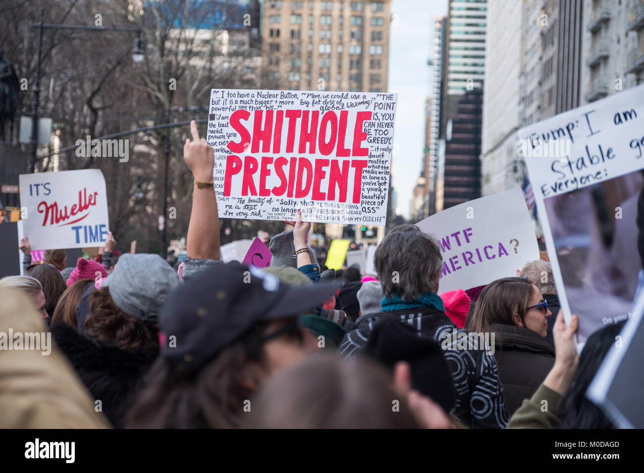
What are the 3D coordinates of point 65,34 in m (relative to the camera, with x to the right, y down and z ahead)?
(-9.02, -7.12, 25.52)

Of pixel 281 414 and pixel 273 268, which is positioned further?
pixel 273 268

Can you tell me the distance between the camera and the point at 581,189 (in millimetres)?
2605

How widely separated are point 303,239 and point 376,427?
11.4 feet

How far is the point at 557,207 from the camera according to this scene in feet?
8.61

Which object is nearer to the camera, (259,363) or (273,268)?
(259,363)

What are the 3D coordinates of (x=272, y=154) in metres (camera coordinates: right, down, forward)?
(-0.38, -0.64, 5.63)

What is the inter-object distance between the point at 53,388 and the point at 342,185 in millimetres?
3872

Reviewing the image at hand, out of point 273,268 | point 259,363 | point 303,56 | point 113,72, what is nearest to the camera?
point 259,363

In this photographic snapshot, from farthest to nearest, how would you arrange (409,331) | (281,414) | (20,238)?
1. (20,238)
2. (409,331)
3. (281,414)

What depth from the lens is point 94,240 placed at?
7.90 m

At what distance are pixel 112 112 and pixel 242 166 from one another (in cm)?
2641

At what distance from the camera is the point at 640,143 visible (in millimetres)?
2535

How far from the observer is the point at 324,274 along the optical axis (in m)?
5.86

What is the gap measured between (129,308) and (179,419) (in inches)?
56.0

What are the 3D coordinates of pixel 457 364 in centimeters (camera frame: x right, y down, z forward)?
(56, 53, 299)

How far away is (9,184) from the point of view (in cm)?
1816

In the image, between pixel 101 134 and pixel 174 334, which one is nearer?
pixel 174 334

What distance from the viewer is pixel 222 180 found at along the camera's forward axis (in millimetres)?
5664

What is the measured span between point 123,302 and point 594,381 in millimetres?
1880

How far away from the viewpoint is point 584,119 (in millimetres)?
2641

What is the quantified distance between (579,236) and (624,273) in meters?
0.20

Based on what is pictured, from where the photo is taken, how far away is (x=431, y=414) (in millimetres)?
1866
